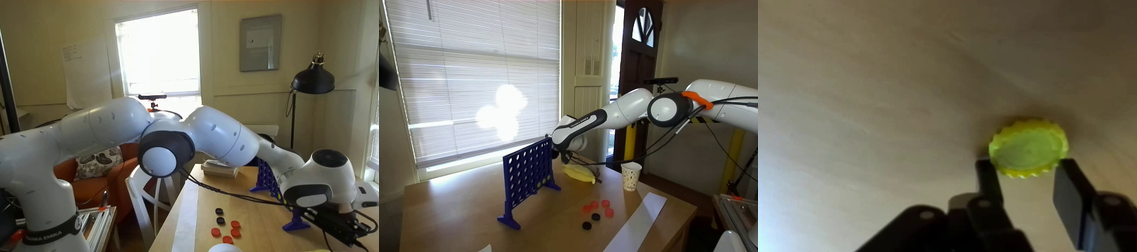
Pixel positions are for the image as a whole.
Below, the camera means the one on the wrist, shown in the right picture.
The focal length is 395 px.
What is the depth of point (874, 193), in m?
0.180
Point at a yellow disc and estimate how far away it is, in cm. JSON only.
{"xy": [1029, 146], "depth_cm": 15.6}
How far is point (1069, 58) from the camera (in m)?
0.130
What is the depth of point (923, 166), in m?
0.168
